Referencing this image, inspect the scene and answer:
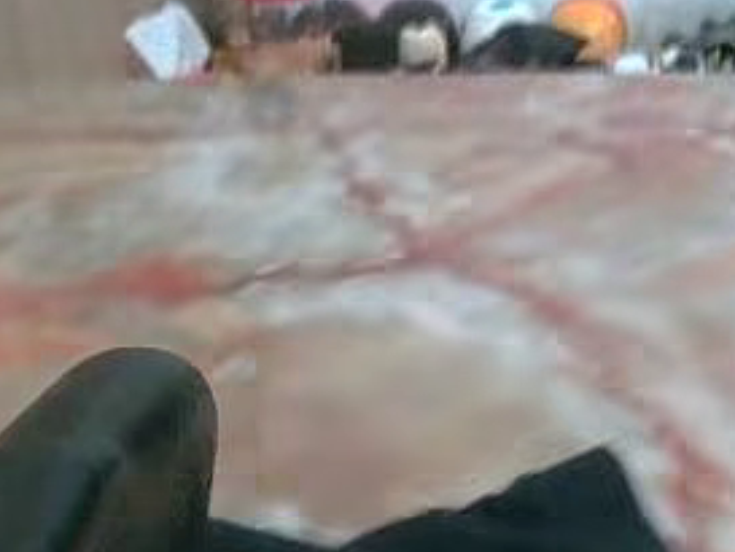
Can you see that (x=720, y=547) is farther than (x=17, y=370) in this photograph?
No

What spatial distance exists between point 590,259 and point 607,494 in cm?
18.6

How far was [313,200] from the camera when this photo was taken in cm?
55.7

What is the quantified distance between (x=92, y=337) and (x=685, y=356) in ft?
0.737

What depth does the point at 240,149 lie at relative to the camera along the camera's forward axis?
649mm

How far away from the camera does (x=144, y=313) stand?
45.2 centimetres

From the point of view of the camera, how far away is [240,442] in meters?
0.359

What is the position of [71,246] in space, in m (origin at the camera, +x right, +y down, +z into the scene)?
(-0.137, -0.013, 0.529)

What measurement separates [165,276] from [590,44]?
34.40 inches

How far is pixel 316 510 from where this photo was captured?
0.322 meters

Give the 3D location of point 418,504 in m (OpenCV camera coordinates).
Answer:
(0.015, 0.067, 0.320)

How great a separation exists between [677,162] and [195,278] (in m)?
0.261

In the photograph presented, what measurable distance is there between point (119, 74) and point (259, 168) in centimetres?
56.3

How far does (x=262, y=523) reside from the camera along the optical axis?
0.320m

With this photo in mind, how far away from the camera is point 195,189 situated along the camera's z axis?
23.18 inches

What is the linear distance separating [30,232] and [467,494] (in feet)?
1.008

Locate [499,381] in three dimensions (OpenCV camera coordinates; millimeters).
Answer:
(46, 37, 379)

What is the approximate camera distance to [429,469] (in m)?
0.335

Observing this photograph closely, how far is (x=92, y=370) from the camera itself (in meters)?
0.094
